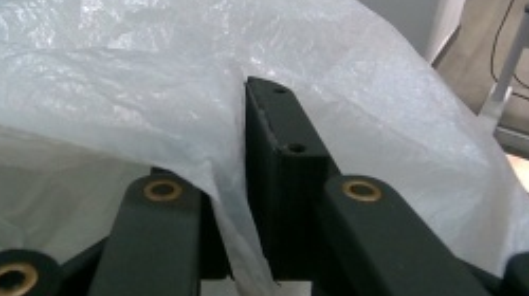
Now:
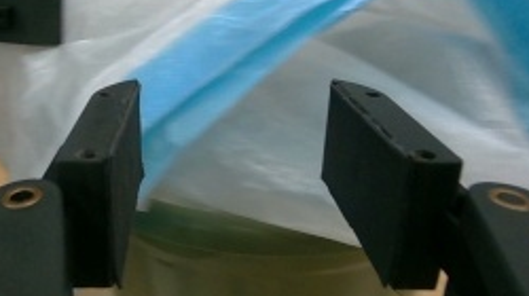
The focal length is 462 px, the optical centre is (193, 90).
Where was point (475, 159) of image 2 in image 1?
hidden
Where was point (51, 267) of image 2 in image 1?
on the gripper
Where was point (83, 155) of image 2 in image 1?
on the gripper
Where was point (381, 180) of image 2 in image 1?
on the gripper
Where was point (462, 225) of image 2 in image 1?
on the gripper
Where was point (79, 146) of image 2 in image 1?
on the gripper
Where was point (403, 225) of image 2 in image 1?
on the gripper
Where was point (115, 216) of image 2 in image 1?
on the gripper
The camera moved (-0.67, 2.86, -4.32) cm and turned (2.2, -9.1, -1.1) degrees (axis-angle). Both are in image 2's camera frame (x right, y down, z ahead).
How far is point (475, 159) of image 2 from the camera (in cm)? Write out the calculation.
Same point in image 1: hidden, so can't triangulate
Estimated depth ~ 16.2 cm
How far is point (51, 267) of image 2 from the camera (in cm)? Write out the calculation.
Same point in image 1: it moves with the camera, so can't triangulate
Estimated depth ~ 5.3 cm
